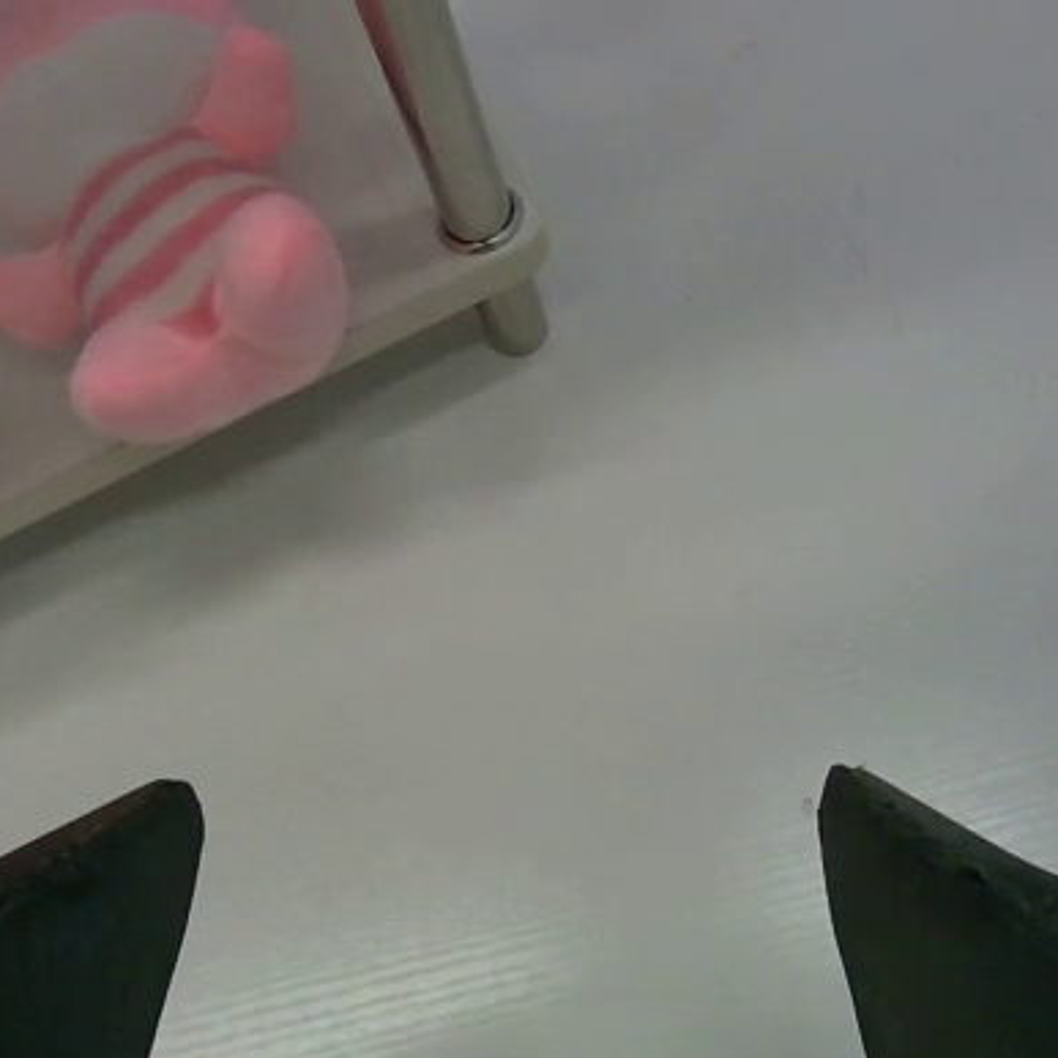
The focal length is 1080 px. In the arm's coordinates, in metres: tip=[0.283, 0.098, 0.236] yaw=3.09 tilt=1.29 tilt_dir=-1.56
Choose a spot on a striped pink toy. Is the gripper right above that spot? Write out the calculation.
Striped pink toy: pixel (121, 124)
Spot straight below the gripper: (683, 984)
Offset right in the image: about -0.139 m
Offset up in the image: about 0.241 m
Image right, in the arm's axes = (cos(yaw), sin(yaw)) = (cos(3.09), sin(3.09)) = (-0.999, 0.052)
Image up, in the arm's axes = (-sin(yaw), cos(yaw)) = (-0.052, -0.999)
Move = offset right * image right + offset up * image up = -0.139 * (-0.999, 0.052) + 0.241 * (-0.052, -0.999) = (0.126, -0.248) m
Target = tip + move = (0.283, 0.098) + (0.126, -0.248) = (0.409, -0.150) m
Distance to move = sqrt(0.126^2 + (-0.248)^2) = 0.278 m
Lined up (within 0.02 m)? 0.278 >= 0.02, so no
